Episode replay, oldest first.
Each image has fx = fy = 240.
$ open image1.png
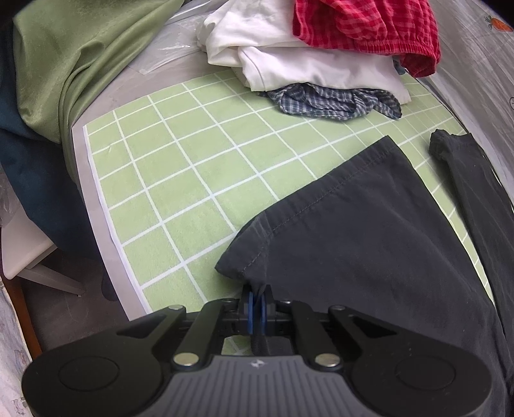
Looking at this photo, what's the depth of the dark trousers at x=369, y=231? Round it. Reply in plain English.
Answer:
Depth: 20 centimeters.
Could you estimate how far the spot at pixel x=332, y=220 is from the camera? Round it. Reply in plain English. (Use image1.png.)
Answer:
Roughly 20 centimeters.
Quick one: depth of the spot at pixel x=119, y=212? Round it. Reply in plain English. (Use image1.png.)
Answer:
Somewhere near 18 centimeters.
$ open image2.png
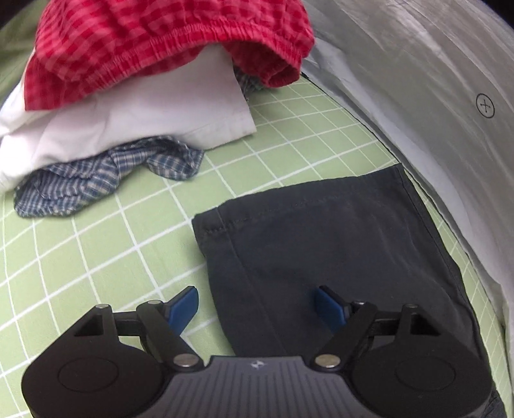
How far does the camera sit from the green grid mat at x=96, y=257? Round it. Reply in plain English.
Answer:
That's 17 centimeters.
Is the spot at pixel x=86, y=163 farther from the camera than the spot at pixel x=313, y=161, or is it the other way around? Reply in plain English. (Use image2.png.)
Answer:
The more distant is the spot at pixel x=313, y=161.
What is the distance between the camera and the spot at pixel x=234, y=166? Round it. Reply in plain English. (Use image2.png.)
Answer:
Around 24 centimeters.
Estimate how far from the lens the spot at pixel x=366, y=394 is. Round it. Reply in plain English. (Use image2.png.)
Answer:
That's 4 centimeters.
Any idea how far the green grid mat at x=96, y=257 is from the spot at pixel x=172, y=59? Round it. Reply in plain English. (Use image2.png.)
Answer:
roughly 19 centimeters
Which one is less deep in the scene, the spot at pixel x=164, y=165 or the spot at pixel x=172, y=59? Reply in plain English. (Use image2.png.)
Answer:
It looks like the spot at pixel x=172, y=59 is nearer.
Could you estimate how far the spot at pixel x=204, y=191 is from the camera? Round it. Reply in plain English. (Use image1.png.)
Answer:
Around 20 centimeters.
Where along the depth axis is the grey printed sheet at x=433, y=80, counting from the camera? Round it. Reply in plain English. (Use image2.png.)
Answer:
I'd estimate 20 centimeters.
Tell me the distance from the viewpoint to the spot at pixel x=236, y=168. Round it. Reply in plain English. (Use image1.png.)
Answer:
Approximately 21 centimeters.
